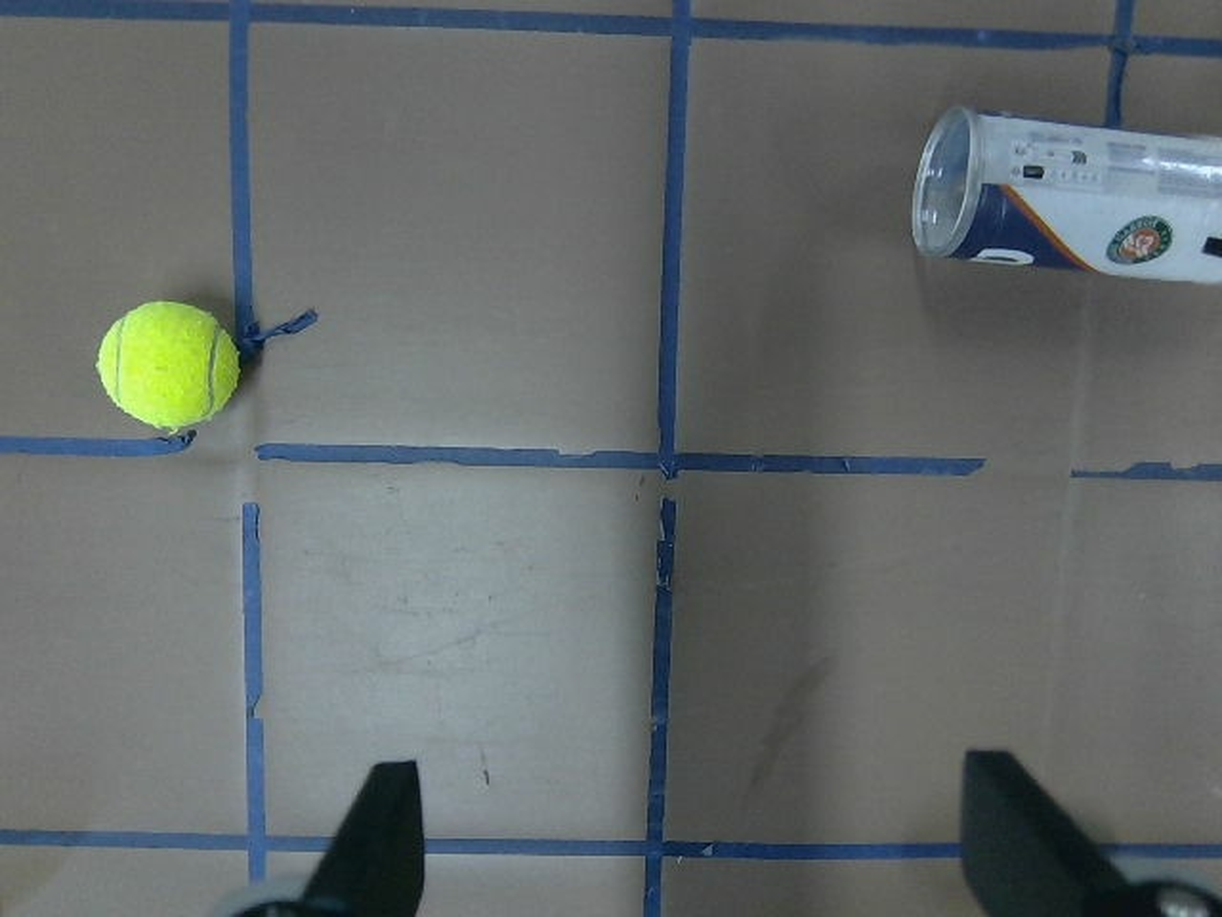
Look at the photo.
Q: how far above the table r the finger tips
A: Roughly 0.354 m.
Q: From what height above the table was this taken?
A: Roughly 0.505 m.
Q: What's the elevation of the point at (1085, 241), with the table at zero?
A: Roughly 0.062 m.
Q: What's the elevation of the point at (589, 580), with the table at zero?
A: Roughly 0.000 m.
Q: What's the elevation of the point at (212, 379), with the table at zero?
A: Roughly 0.043 m.
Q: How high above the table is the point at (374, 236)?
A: Roughly 0.000 m.
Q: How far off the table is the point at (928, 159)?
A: Roughly 0.016 m.
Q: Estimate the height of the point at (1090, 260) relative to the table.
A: Roughly 0.053 m.
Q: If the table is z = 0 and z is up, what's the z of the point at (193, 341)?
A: Roughly 0.048 m.
